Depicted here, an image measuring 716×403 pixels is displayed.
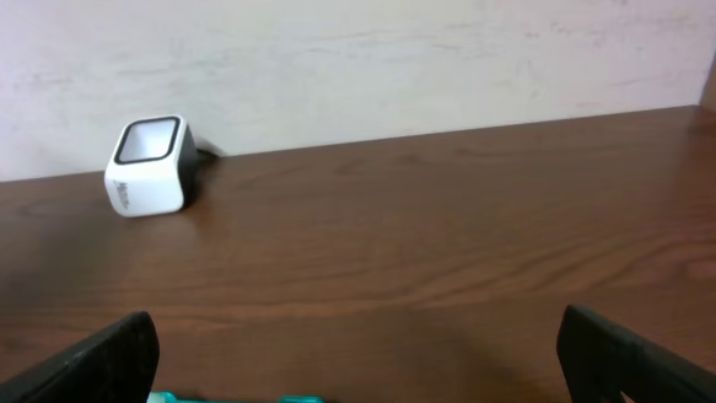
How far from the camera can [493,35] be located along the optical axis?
539mm

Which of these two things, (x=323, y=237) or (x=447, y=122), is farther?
(x=447, y=122)

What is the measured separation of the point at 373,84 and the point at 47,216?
0.47 meters

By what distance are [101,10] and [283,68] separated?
0.783 ft

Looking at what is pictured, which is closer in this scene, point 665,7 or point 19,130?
point 665,7

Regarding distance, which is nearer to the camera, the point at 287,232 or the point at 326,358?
the point at 326,358

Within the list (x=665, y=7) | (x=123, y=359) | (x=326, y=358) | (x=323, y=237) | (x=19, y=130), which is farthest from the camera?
(x=19, y=130)

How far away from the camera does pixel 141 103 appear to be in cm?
56.3

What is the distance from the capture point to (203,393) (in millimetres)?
269

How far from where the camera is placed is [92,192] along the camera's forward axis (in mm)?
555

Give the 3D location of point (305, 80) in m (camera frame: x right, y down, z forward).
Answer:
(-0.074, -0.170, 0.558)

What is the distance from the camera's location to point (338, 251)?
0.39 m

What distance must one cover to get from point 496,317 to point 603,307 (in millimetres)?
81

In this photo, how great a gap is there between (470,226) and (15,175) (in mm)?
688

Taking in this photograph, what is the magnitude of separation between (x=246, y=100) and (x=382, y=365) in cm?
42.9

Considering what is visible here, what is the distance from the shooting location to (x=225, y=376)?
0.918 ft

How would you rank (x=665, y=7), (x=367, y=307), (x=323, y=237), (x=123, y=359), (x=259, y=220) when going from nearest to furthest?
1. (x=123, y=359)
2. (x=367, y=307)
3. (x=323, y=237)
4. (x=259, y=220)
5. (x=665, y=7)

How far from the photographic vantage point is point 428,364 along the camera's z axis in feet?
0.90

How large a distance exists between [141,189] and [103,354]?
43.9 cm

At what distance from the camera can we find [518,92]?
582 mm

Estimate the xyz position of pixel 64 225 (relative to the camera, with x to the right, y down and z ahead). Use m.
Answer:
(-0.364, 0.030, 0.483)

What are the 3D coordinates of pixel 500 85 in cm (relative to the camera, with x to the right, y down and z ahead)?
(20.5, -16.7, 57.5)

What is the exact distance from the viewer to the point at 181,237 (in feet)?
1.43
